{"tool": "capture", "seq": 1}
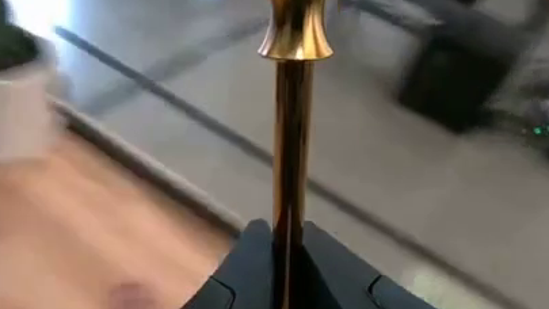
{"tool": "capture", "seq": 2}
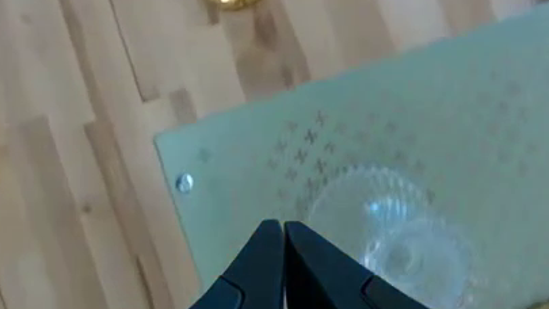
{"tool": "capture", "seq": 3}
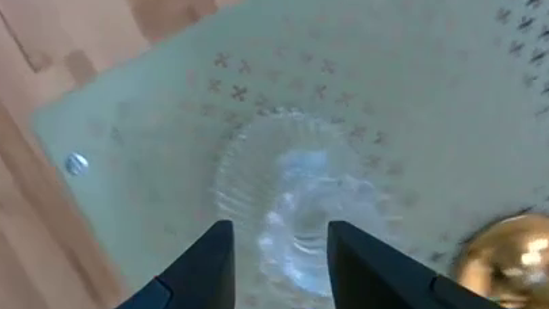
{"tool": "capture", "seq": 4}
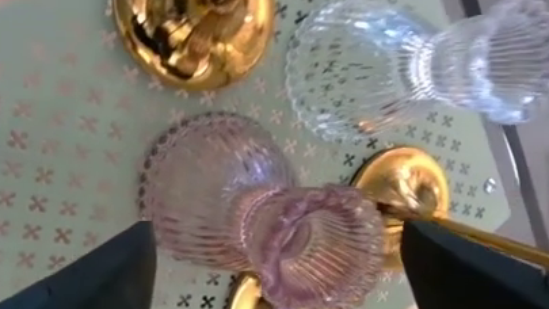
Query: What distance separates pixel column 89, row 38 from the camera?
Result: about 16 centimeters
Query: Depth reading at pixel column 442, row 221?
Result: about 22 centimeters
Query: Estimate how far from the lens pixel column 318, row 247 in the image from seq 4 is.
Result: about 12 centimeters
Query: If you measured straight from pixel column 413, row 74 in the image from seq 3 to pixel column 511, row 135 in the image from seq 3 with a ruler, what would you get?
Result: about 6 centimeters
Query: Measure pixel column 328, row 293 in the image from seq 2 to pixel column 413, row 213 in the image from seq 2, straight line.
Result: about 17 centimeters
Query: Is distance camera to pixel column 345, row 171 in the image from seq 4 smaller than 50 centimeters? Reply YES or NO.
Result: YES
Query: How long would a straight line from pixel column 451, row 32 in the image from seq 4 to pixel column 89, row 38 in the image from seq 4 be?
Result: about 13 centimeters
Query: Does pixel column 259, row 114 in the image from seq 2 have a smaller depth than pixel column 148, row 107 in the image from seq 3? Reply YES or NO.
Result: NO
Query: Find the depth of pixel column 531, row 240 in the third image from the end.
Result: about 23 centimeters
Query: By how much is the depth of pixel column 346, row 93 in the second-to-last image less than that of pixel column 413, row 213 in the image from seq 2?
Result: 3 centimeters
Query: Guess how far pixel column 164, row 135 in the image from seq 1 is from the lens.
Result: about 198 centimeters
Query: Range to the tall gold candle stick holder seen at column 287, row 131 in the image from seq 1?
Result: about 8 centimeters
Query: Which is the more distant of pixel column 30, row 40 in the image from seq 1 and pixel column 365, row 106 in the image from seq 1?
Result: pixel column 365, row 106 in the image from seq 1
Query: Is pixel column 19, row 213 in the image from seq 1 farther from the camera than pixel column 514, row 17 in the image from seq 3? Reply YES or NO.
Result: YES
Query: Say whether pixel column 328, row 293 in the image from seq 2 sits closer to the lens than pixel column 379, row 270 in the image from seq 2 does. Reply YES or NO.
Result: YES
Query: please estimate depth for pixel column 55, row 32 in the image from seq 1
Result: about 231 centimeters
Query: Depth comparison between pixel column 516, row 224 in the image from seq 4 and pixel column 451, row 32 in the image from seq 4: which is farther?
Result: pixel column 516, row 224 in the image from seq 4
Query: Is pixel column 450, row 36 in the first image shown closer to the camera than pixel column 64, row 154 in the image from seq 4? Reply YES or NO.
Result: NO
